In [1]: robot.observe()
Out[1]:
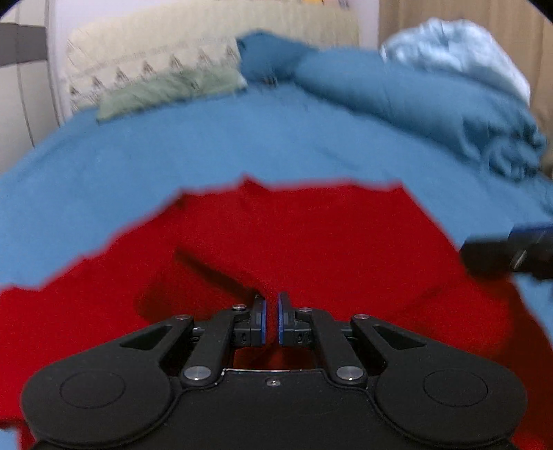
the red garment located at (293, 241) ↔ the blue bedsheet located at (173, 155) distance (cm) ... 31.7
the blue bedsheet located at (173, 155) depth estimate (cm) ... 42.5
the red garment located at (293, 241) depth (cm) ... 23.3
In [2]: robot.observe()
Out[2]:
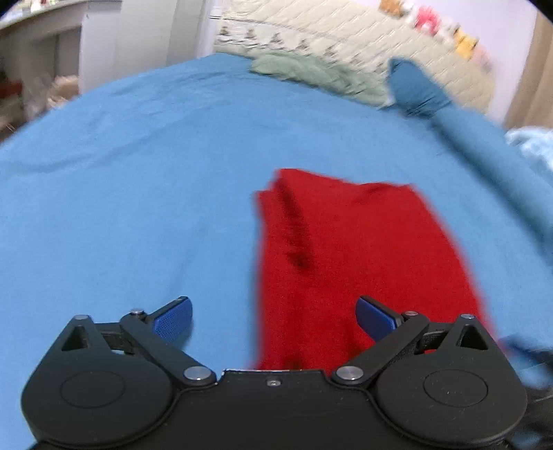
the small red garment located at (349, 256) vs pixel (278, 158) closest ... small red garment located at (349, 256)
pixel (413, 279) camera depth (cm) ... 19.8
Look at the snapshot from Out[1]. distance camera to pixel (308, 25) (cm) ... 113.5
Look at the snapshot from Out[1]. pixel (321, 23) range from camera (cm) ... 114.5
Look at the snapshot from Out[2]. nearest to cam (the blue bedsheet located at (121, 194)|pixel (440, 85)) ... blue bedsheet located at (121, 194)
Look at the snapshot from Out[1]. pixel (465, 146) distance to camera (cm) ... 37.1
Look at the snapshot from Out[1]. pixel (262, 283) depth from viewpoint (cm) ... 19.3
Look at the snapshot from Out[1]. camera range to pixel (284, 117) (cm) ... 61.8
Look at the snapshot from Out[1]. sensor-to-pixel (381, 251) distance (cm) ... 22.1
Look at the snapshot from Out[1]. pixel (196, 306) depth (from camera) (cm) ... 17.2
